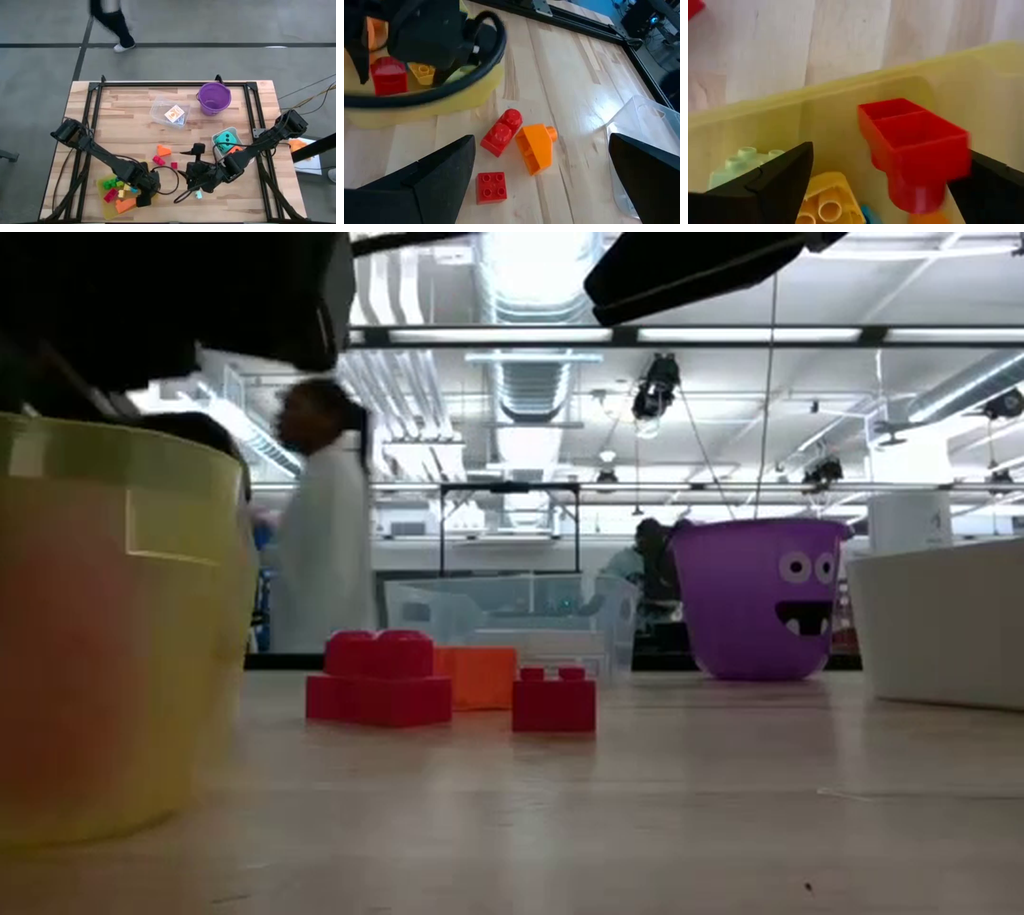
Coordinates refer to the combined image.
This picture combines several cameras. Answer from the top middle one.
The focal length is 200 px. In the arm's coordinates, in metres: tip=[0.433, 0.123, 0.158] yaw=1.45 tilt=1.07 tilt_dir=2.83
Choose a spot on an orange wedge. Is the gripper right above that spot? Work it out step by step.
Orange wedge: pixel (535, 148)
Spot straight below the gripper: (490, 214)
Offset right in the picture ~ 0.046 m
Offset up in the picture ~ 0.079 m
Picture right, in the arm's axes = (cos(yaw), sin(yaw)) = (cos(1.45), sin(1.45)) = (0.121, 0.993)
Picture up, in the arm's axes = (-sin(yaw), cos(yaw)) = (-0.993, 0.121)
Move = offset right * picture right + offset up * picture up = 0.046 * (0.121, 0.993) + 0.079 * (-0.993, 0.121) = (-0.073, 0.055) m
New position = tip + move = (0.433, 0.123) + (-0.073, 0.055) = (0.360, 0.178) m
Distance to move = sqrt((-0.073)**2 + 0.055**2) = 0.091 m
Lined up (within 0.02 m)? 0.091 >= 0.02, so no
